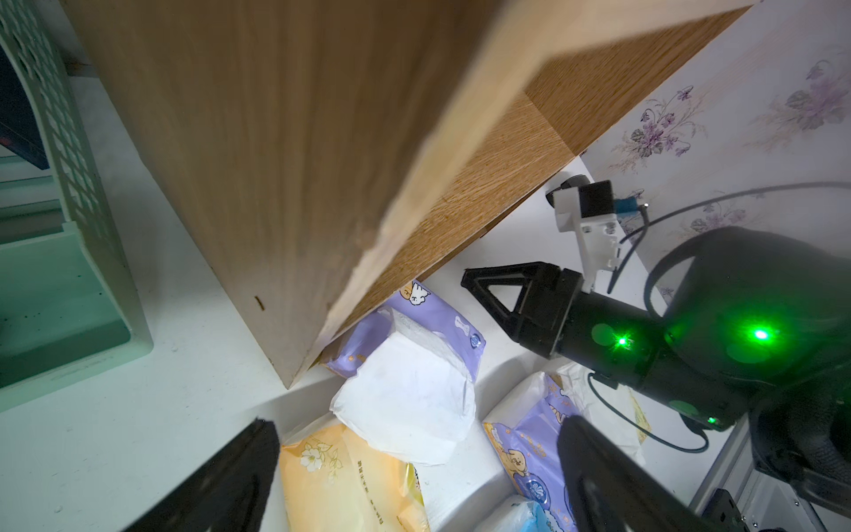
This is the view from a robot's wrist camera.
estimated depth of the purple-and-white pack at (415, 302) (inches) = 11.3
TCP approach distance the purple pack at (524, 422) (inches) = 5.7
L/R offset from the gripper to the purple-and-white pack at (415, 302) (inches) = left 0.2
the purple pack at (524, 422) lateral side vs the fingertips = right
